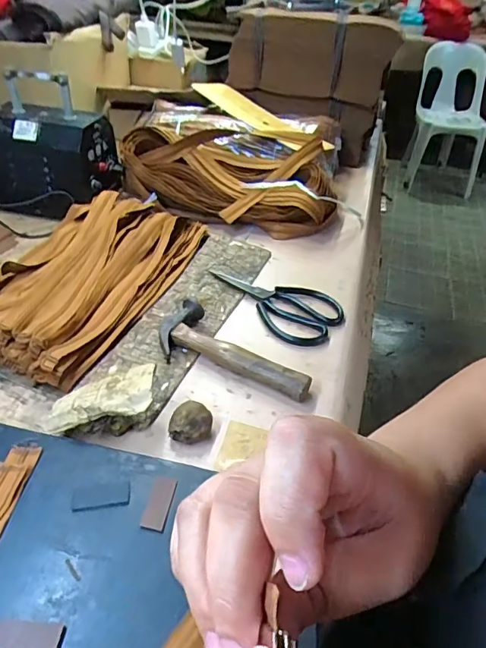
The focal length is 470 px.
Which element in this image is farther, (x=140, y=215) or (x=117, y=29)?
(x=117, y=29)

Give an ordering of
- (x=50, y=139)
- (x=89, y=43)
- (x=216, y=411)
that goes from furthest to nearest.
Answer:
(x=89, y=43)
(x=50, y=139)
(x=216, y=411)

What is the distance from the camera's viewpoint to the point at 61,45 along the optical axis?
0.883 meters

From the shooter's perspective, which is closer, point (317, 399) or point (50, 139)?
point (317, 399)

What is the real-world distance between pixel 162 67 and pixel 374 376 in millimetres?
1143

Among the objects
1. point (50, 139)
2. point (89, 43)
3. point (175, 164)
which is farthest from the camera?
point (89, 43)

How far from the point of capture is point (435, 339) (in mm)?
1843

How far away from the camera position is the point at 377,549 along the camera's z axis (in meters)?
0.173

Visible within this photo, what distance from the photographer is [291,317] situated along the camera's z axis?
649 mm

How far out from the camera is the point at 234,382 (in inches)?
21.95

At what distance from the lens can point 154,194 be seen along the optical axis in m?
0.808

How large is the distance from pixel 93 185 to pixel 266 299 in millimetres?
360

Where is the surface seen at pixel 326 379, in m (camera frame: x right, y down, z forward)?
(0.101, 0.067, 0.573)

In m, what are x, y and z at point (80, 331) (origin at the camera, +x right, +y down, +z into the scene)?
(-0.193, 0.010, 0.560)

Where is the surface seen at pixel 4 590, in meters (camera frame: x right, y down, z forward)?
(-0.182, 0.204, 0.359)

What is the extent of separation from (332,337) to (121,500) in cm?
32.8

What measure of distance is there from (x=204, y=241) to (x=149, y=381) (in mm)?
376

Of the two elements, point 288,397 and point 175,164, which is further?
point 175,164

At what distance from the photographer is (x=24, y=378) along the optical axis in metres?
0.537

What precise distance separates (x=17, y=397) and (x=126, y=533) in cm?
22.1

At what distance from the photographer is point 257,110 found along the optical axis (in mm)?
953

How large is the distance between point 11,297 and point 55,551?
33.2 cm

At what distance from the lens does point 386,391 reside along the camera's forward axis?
157.7cm
